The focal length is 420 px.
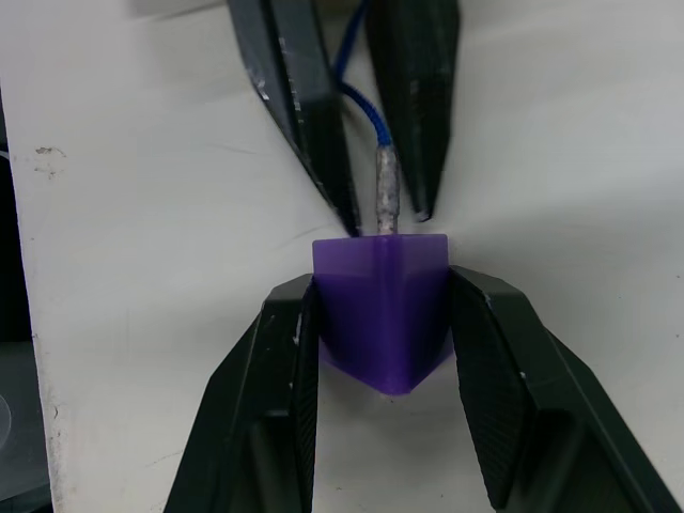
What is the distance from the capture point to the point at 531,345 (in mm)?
65

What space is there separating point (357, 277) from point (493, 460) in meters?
0.040

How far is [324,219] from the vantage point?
4.04 inches

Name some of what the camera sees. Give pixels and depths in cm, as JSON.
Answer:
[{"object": "purple block", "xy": [383, 304], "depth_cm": 7.7}]

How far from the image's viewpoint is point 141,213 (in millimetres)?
106

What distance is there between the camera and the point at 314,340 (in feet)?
0.276

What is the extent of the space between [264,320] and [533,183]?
7.3cm

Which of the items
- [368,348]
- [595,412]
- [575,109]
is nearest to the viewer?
[595,412]

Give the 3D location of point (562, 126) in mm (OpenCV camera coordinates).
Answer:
(56, -32, 104)

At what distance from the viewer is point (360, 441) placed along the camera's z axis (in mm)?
93

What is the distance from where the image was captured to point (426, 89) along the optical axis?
80 millimetres

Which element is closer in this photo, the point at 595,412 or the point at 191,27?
the point at 595,412

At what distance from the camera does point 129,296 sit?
10.3 cm

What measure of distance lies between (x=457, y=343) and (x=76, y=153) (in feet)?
0.350

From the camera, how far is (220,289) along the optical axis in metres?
0.102

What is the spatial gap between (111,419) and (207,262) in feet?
0.142

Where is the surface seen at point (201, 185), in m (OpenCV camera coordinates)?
(-0.036, -0.017, 0.106)

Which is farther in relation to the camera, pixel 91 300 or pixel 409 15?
pixel 91 300
